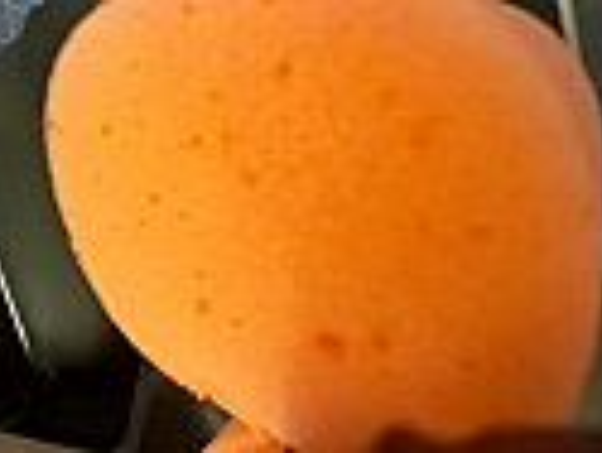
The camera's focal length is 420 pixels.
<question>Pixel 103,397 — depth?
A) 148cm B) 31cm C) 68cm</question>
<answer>B</answer>
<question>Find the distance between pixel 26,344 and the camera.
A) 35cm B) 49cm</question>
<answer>A</answer>
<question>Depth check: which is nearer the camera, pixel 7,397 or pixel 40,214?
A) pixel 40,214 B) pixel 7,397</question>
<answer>A</answer>
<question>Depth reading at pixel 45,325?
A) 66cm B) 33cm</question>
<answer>B</answer>
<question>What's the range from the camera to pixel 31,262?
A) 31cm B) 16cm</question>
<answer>A</answer>
